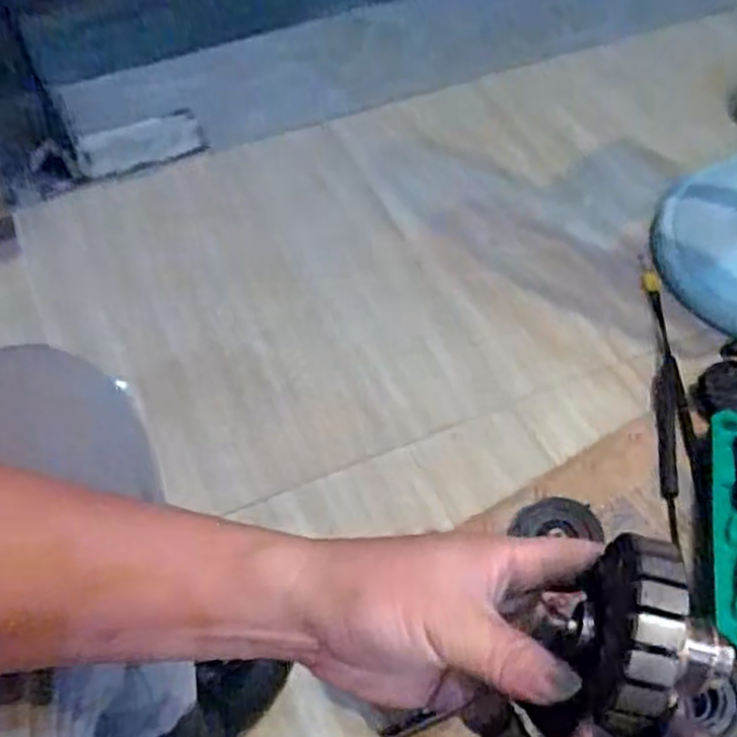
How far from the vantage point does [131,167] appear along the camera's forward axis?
1480 mm

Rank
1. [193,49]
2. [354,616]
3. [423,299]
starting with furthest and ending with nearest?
[193,49], [423,299], [354,616]

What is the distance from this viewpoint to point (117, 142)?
59.15 inches

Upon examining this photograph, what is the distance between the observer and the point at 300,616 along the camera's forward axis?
0.310 metres

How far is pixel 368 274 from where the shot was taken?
1.240 m

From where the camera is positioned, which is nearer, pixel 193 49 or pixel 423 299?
pixel 423 299

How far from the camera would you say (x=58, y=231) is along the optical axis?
134.1 centimetres

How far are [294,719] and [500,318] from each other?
24.25 inches

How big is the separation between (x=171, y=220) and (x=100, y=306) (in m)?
0.191

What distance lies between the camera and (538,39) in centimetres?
168.9

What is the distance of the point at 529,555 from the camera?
0.328 m

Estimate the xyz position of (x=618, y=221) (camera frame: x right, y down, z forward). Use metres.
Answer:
(0.379, -0.213, 1.247)

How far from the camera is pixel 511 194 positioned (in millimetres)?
1290

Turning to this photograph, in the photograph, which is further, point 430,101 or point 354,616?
point 430,101

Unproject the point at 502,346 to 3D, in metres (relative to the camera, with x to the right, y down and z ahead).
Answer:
(0.183, -0.026, 1.103)

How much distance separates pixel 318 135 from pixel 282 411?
1.767ft

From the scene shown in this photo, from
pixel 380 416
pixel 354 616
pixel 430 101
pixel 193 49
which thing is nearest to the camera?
pixel 354 616

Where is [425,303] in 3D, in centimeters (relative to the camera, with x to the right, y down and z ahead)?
(8.6, -8.4, 118.6)

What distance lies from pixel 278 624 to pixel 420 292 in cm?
91.6

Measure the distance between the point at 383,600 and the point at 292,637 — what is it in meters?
0.043

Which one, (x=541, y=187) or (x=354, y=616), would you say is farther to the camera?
(x=541, y=187)

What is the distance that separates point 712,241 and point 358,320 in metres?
0.529

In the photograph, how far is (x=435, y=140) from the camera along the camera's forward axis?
1474mm
